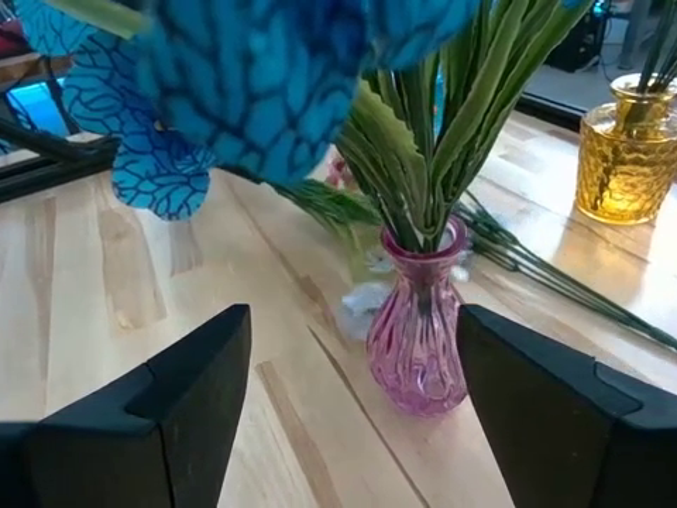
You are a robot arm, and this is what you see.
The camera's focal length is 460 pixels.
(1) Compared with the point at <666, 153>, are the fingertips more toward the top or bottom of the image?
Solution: bottom
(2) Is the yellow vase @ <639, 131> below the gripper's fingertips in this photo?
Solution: no
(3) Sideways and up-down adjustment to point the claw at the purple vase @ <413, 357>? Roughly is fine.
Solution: 3 cm to the right and 7 cm down
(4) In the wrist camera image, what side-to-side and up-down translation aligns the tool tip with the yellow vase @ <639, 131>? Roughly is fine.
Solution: 21 cm to the right and 2 cm up
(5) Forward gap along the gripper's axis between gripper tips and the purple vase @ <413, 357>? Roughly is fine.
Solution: ~9 cm
